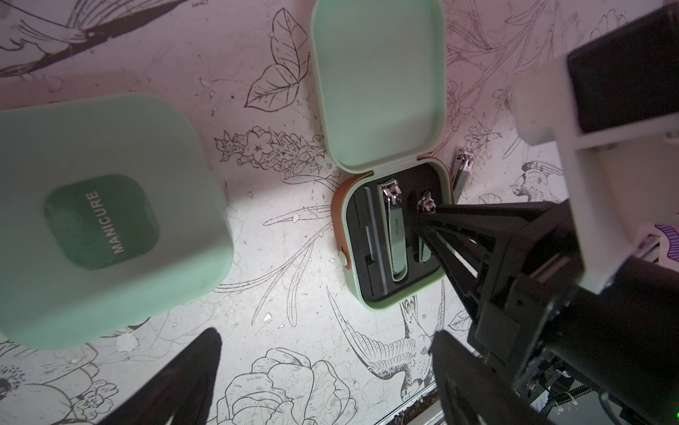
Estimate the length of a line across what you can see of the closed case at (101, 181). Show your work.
Physical size ~ 10.8 cm
Opposite edges: (90, 98), (122, 328)
Size in the image = sqrt((122 - 90)**2 + (328 - 98)**2) = 232 px
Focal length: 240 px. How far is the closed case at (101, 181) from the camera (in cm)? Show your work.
Distance from the camera = focal length * physical size / size in the image = 240 * 10.8 / 232 = 11.2 cm
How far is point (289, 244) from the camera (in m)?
0.184
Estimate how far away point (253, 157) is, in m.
0.165
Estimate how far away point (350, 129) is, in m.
0.188
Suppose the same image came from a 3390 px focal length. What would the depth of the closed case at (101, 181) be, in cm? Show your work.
Distance from the camera = focal length * physical size / size in the image = 3390 * 10.8 / 232 = 157.8 cm
